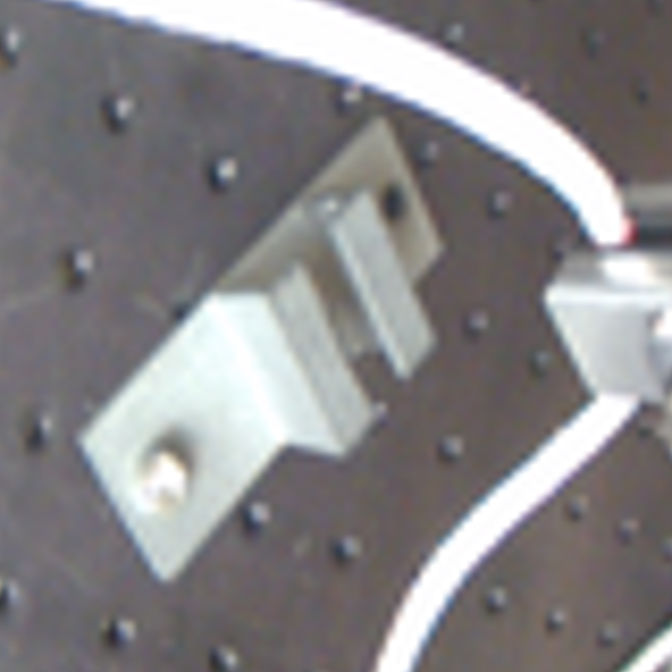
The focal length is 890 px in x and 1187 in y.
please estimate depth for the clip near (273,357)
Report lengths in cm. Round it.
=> 17 centimetres.
